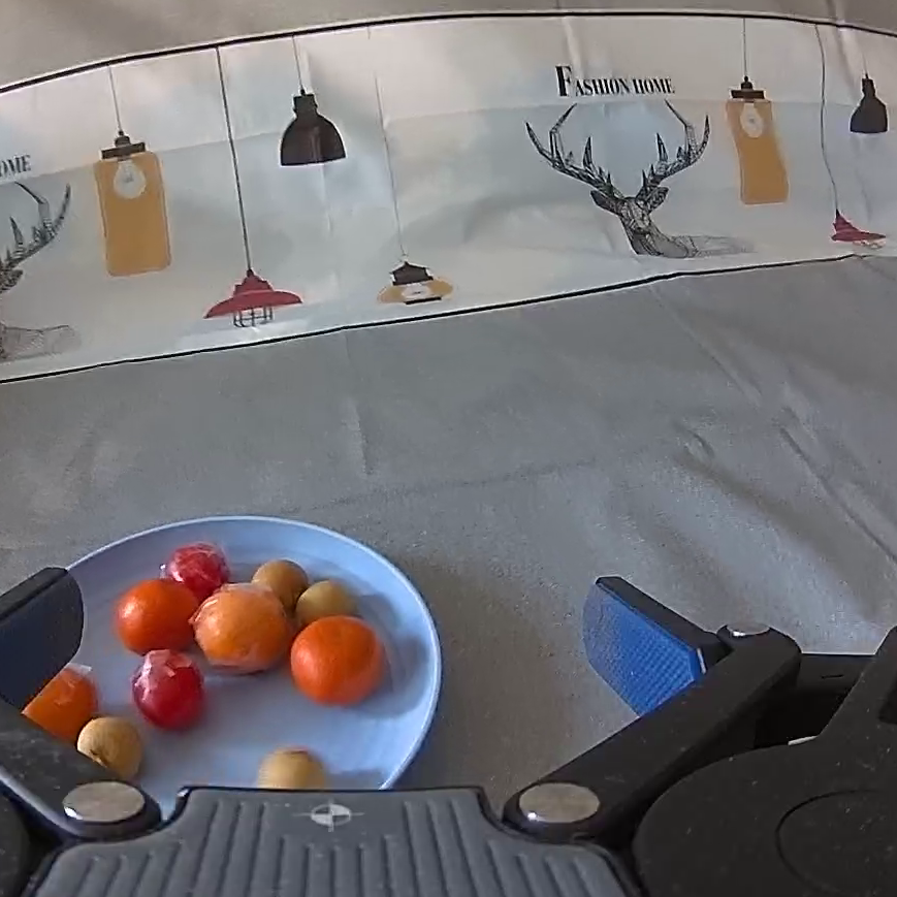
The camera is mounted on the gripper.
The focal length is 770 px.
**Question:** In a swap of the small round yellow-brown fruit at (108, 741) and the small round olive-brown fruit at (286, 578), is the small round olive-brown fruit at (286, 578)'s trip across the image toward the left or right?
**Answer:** left

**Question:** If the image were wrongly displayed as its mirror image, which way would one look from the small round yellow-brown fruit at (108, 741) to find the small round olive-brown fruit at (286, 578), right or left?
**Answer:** left

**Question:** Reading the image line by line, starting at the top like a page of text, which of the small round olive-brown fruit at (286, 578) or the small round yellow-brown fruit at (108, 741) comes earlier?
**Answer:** the small round olive-brown fruit

